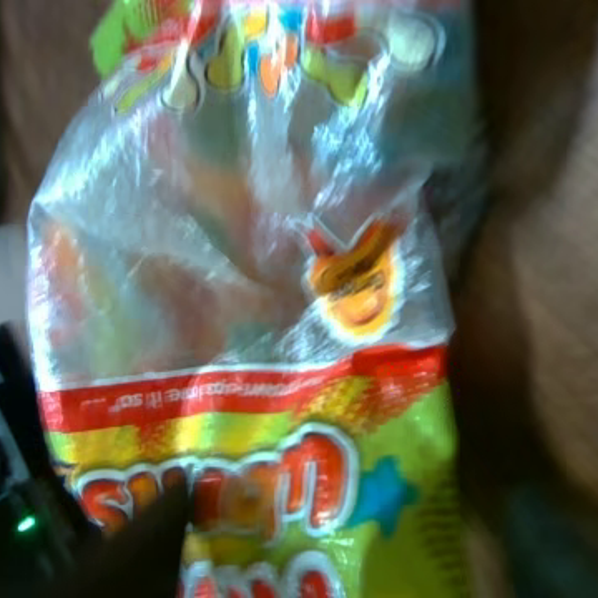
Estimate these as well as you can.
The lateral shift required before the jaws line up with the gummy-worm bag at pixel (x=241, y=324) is 0.8 inches left.
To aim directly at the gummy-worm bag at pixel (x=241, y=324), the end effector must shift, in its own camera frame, up.
